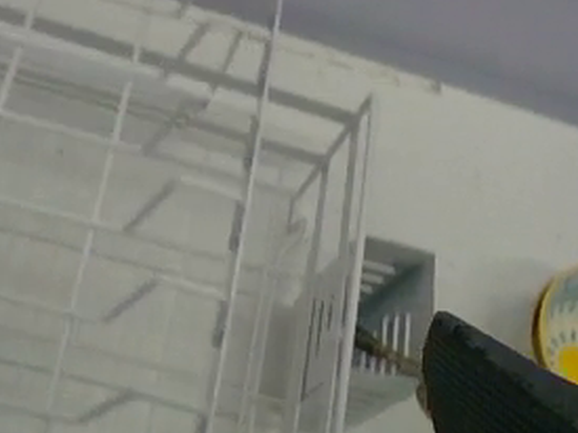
| farther object (the spot at pixel (406, 9) | the spot at pixel (36, 76)) | The spot at pixel (406, 9). |
| farther object (the spot at pixel (396, 110) | the spot at pixel (78, 261)) | The spot at pixel (396, 110). |
| farther object (the spot at pixel (112, 280) | the spot at pixel (261, 17)) | The spot at pixel (261, 17). |
